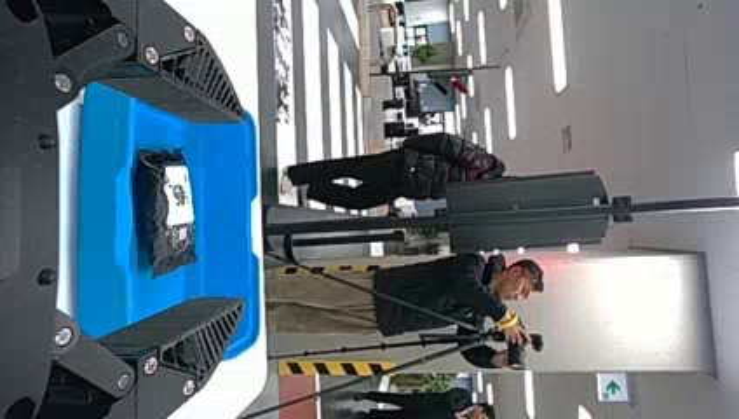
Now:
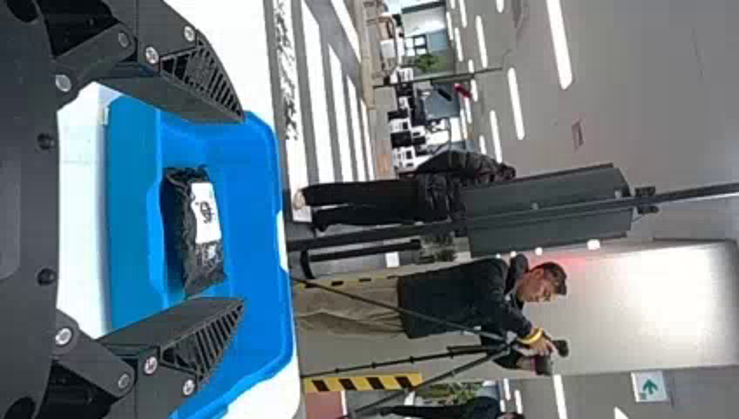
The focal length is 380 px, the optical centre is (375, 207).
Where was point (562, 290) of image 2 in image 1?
[539, 288]
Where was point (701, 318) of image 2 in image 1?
[666, 325]
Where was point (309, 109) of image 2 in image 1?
[302, 94]
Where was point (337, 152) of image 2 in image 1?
[328, 138]
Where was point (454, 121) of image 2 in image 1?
[448, 115]
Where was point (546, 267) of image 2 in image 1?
[523, 265]
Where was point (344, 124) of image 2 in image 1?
[337, 111]
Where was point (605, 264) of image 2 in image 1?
[582, 268]
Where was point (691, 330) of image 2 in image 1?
[655, 336]
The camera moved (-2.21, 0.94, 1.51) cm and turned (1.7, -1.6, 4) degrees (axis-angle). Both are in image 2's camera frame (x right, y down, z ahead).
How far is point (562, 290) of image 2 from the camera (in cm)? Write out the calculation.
Same point in image 1: (539, 288)
Lens distortion: small
Without the rotation = (539, 288) rotated by (-1.7, 1.6, -4) degrees = (559, 289)
Parallax in x = 559 - 562 = -3 px, too small to triangulate
Estimated depth ≈ 199.9 cm
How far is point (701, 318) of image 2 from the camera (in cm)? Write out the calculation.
Same point in image 1: (666, 325)
Lens distortion: small
Without the rotation = (666, 325) rotated by (-1.7, 1.6, -4) degrees = (694, 319)
Parallax in x = 694 - 701 = -7 px, too small to triangulate
Estimated depth ≈ 219.0 cm
